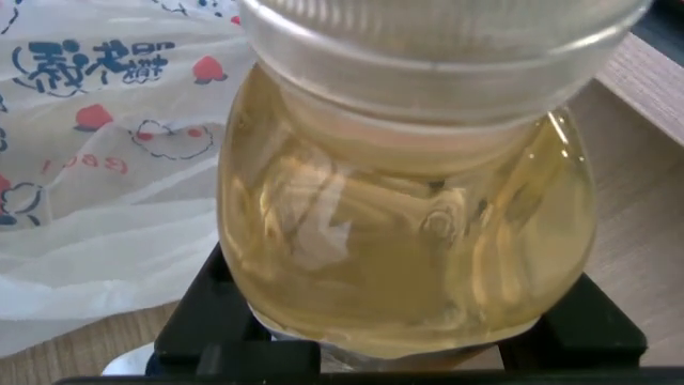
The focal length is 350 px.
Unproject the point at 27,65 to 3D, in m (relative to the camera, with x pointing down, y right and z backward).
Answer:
(-0.080, -0.200, -0.221)

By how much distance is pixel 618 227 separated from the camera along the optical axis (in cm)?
32.7

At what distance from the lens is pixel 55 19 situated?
210 mm

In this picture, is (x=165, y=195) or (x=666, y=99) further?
(x=165, y=195)

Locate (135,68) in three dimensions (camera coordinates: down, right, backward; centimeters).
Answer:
(-9.7, -16.4, -27.5)

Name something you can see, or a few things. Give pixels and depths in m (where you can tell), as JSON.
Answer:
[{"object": "bag", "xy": [96, 159], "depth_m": 0.263}, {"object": "bottle", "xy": [406, 214]}]

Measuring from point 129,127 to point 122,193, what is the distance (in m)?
0.07

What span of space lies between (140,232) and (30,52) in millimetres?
128

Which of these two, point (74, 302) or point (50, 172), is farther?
point (50, 172)

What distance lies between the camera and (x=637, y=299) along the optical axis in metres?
0.34

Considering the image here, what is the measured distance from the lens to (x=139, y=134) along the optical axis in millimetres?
296

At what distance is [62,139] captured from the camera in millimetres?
259

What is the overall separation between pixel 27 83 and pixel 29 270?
0.13 m

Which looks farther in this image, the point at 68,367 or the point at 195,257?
the point at 195,257

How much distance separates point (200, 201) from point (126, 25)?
137 millimetres

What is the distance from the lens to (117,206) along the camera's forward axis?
0.25 m

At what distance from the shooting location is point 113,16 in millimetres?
236

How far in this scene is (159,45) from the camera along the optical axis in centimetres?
27.3
